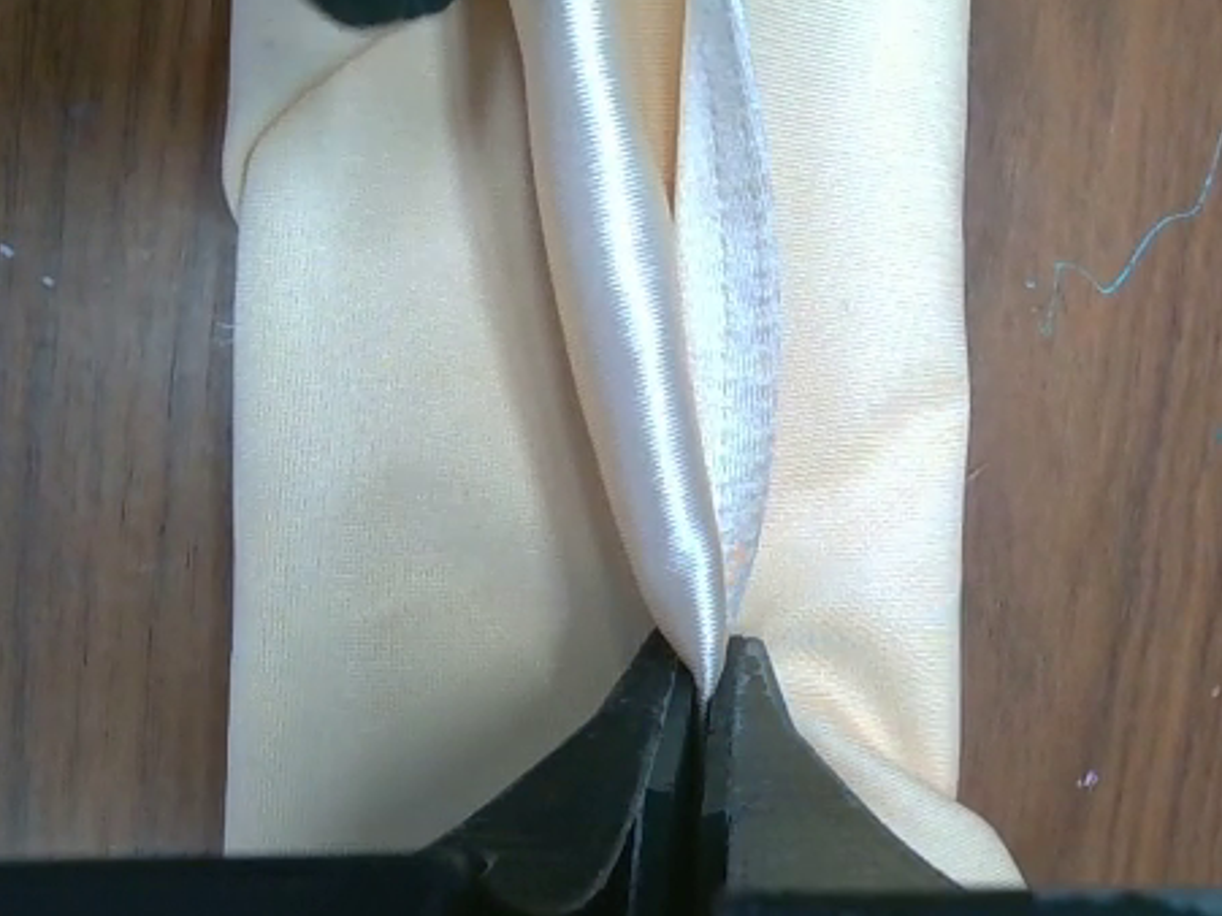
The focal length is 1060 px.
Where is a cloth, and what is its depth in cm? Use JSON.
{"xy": [459, 565], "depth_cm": 13.8}
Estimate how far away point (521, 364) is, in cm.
13.8
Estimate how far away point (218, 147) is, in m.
0.131
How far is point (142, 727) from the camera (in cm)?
13.2
